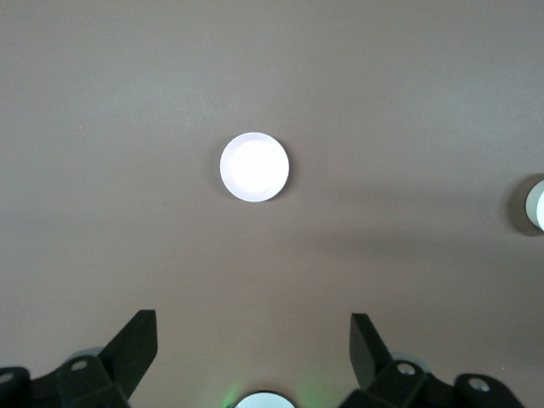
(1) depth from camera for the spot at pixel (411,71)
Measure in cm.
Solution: It's 57.2 centimeters away.
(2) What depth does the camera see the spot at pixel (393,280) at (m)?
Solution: It's about 0.647 meters away.
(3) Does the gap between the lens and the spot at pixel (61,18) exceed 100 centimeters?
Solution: no
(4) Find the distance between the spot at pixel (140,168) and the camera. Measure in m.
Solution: Estimated at 0.625 meters.
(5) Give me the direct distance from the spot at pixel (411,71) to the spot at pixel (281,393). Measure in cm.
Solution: Somewhere around 69.2 centimeters.
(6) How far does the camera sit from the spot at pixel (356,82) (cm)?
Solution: Roughly 58.0 centimeters from the viewpoint.
